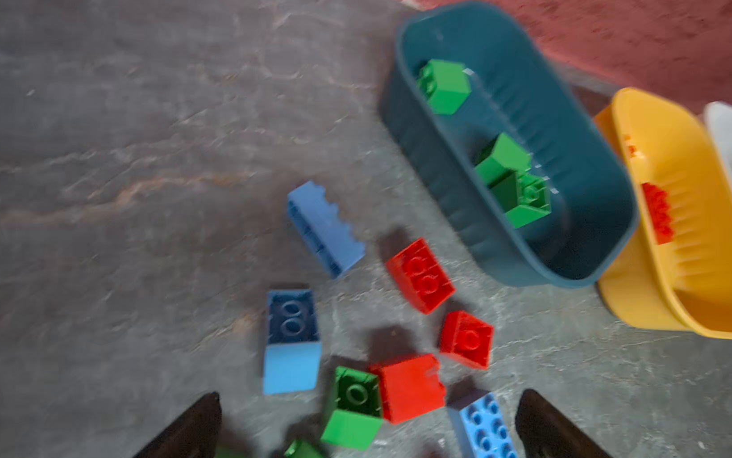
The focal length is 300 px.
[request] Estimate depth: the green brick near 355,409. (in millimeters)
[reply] 189 mm.
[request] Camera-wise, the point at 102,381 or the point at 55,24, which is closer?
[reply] The point at 102,381.
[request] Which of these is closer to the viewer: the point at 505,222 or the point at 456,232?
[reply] The point at 505,222.
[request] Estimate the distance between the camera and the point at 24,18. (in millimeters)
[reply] 222 mm.
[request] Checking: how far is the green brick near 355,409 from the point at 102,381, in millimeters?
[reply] 147 mm.
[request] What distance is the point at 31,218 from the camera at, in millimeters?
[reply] 186 mm.
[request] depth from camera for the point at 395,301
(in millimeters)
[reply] 241 mm.
